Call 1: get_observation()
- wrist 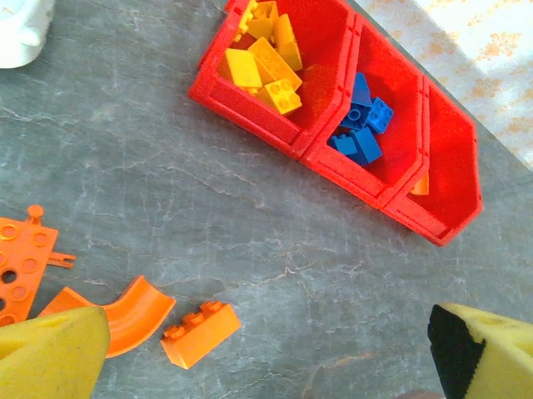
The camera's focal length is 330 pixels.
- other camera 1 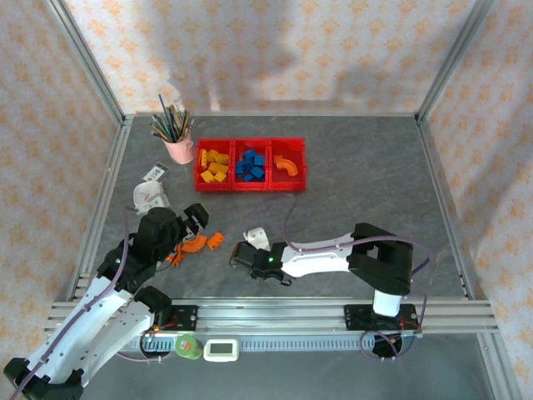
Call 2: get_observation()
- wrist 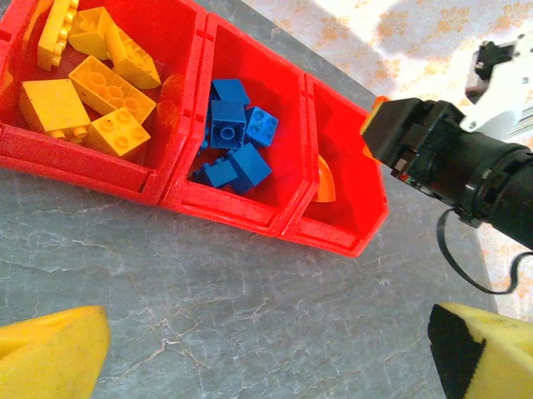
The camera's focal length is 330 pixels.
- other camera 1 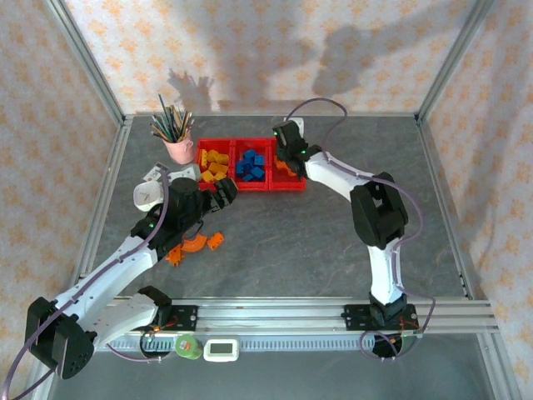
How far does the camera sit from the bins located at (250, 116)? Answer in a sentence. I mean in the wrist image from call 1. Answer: It's about 29.3 centimeters away.
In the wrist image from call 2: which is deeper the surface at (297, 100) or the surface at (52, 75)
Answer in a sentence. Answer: The farther one is the surface at (297, 100).
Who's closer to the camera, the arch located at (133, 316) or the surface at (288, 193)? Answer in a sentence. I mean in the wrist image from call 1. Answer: The closer one is the arch located at (133, 316).
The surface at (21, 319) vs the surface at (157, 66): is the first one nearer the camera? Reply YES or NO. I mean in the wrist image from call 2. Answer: YES
